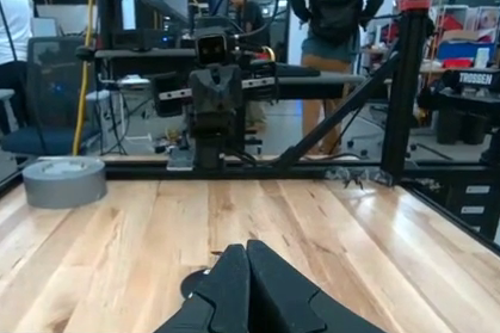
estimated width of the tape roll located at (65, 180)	0.134 m
